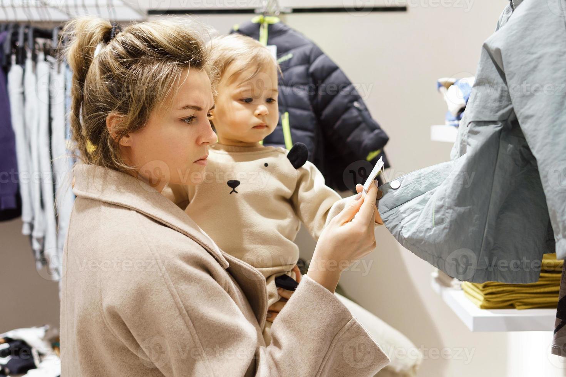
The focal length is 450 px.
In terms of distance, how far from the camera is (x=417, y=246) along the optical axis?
728mm

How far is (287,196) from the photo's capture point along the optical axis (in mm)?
1113

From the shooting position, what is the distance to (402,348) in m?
1.30

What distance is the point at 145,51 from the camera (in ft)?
2.66

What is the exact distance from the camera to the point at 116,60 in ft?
2.63

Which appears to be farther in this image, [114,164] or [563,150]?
[114,164]

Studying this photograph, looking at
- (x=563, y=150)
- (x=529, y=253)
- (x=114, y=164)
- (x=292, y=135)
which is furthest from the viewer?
(x=292, y=135)

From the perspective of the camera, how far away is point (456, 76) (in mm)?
1979

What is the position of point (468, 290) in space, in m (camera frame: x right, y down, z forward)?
(0.52, 0.29, 1.25)

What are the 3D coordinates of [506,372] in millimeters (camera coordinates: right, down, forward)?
(901, 742, 1809)

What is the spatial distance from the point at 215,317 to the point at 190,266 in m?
0.09

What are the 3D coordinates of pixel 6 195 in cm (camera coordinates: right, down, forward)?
(-109, 3, 177)

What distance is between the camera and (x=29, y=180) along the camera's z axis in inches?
70.9

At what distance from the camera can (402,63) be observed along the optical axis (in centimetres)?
200

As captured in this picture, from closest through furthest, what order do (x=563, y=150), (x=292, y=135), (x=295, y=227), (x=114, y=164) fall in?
(x=563, y=150)
(x=114, y=164)
(x=295, y=227)
(x=292, y=135)

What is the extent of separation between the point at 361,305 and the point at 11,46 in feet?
6.09

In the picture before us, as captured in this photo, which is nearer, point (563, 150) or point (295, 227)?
point (563, 150)

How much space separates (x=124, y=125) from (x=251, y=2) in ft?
4.69

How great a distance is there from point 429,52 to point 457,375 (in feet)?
4.75

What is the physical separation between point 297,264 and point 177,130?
2.08 ft

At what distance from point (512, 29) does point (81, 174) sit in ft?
2.51

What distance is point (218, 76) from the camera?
1.08m
